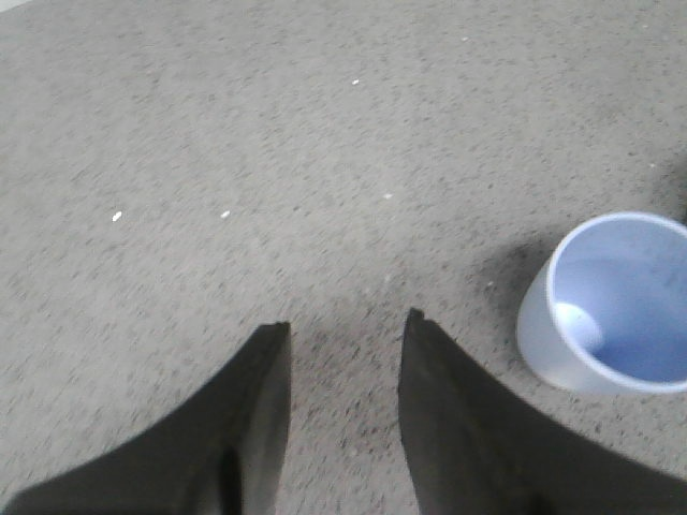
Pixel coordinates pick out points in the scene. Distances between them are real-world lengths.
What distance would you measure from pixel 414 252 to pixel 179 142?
0.187 m

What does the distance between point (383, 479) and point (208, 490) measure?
10.07 inches

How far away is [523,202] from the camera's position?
13.87 inches

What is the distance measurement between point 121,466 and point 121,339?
0.291m

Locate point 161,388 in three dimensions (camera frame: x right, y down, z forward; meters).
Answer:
(-0.110, 0.093, 0.318)

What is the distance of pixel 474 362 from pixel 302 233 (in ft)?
0.865

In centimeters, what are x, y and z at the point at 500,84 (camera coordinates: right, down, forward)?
(11.5, -11.0, 38.9)

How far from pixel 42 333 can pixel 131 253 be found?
0.071 meters

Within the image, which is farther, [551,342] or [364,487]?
[364,487]

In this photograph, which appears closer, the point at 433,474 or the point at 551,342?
the point at 433,474

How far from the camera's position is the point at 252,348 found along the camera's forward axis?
10.2 cm

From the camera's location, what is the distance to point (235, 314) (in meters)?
0.333

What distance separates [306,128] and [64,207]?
177 millimetres

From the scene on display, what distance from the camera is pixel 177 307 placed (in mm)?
336

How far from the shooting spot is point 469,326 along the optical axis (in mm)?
323

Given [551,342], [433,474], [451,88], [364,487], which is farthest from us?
[451,88]

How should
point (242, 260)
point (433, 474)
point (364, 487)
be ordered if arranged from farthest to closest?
point (242, 260)
point (364, 487)
point (433, 474)

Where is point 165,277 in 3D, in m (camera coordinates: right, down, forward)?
(-0.117, 0.029, 0.345)

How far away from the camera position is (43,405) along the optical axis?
12.51 inches

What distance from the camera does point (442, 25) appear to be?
16.20 inches

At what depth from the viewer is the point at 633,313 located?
0.281m

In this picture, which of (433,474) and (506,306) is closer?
(433,474)

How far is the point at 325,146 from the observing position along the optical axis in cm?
37.6
